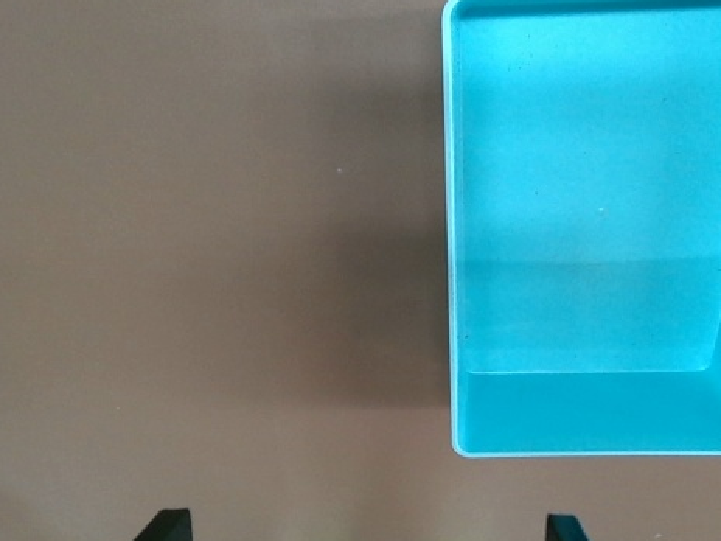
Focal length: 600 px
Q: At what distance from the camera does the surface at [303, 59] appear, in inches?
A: The distance from the camera to the surface at [303, 59] is 17.4 inches.
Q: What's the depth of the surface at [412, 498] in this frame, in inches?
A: From the lens, the surface at [412, 498] is about 23.8 inches away.
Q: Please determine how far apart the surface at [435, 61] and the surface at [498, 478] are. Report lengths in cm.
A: Taking depth into account, the surface at [435, 61] and the surface at [498, 478] are 39.4 centimetres apart.
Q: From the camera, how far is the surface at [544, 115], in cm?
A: Along the camera's viewing axis, the surface at [544, 115] is 43.4 centimetres out.
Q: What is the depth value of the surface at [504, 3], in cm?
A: The z-distance from the camera to the surface at [504, 3] is 39.4 centimetres.
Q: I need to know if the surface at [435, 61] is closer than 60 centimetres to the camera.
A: Yep
